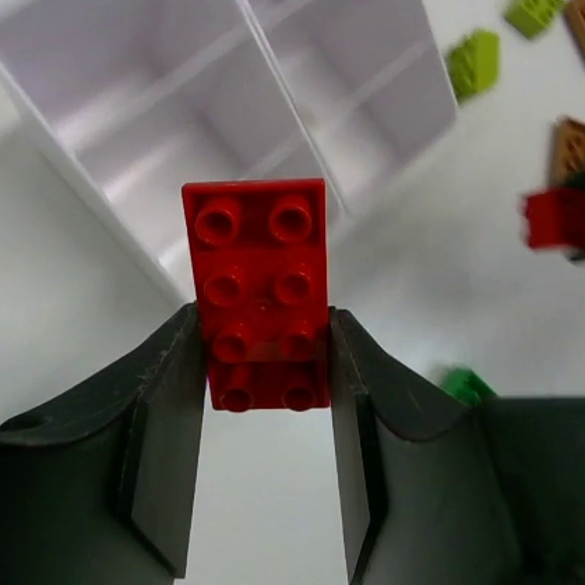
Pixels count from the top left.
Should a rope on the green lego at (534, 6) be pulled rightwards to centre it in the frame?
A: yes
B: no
B: no

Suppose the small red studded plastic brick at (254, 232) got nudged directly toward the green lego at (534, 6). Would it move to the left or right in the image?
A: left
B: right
B: right

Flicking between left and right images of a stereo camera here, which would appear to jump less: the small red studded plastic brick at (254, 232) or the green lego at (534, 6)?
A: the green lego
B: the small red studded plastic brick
A: the green lego

